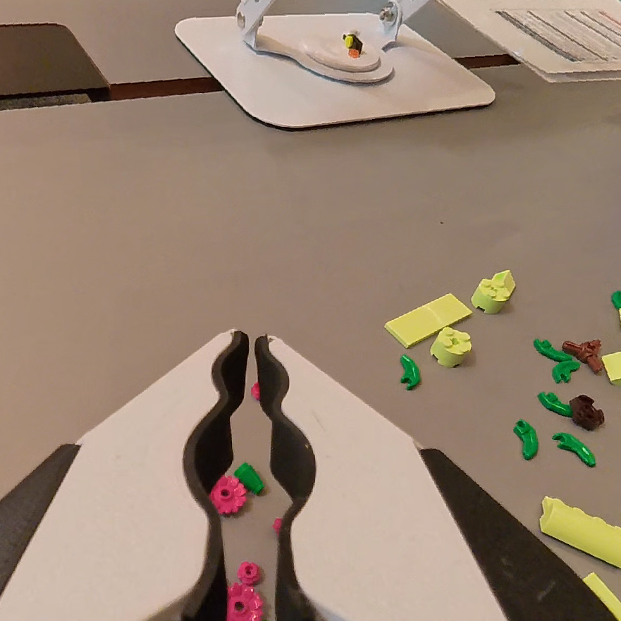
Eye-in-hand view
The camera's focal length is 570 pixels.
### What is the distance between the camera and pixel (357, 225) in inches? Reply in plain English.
From where the picture was taken, pixel (357, 225) is about 13.4 in away.

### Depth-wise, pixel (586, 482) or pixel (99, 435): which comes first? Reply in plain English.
Checking pixel (586, 482) against pixel (99, 435), the one with less depth is pixel (99, 435).

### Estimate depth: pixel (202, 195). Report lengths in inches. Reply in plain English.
The z-distance from the camera to pixel (202, 195) is 12.9 in.

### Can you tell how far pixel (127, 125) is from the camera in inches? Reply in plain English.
The estimated depth of pixel (127, 125) from the camera is 14.3 in.

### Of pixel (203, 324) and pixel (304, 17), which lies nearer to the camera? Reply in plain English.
Checking pixel (203, 324) against pixel (304, 17), the one with less depth is pixel (203, 324).

